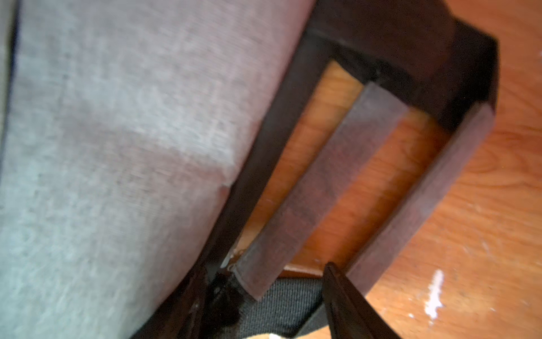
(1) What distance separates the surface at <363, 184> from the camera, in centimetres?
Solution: That's 9.4 centimetres.
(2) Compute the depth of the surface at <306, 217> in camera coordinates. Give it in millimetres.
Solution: Looks like 95 millimetres.
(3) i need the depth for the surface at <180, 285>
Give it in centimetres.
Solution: It's 7.8 centimetres away.
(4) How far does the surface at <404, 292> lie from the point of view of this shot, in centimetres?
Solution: Roughly 10.4 centimetres from the viewpoint.
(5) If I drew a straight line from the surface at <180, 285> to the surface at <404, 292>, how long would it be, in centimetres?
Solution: It's about 11.6 centimetres.
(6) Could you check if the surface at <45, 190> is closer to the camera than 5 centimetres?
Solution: No.
